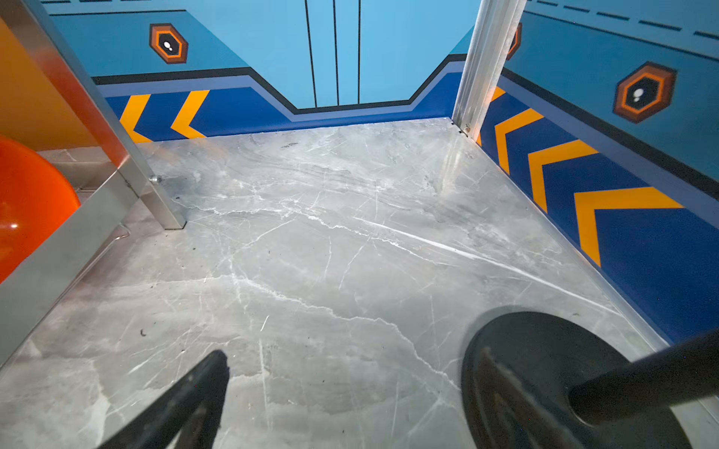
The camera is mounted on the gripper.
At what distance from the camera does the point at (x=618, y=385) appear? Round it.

About 0.12 m.

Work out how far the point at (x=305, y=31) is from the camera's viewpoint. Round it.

The camera is 0.35 m from the point at (x=305, y=31).

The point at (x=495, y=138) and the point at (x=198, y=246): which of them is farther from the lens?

The point at (x=495, y=138) is further away.

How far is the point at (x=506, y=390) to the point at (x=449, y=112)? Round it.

Straight line: 0.48 m.

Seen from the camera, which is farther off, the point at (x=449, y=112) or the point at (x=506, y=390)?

The point at (x=449, y=112).

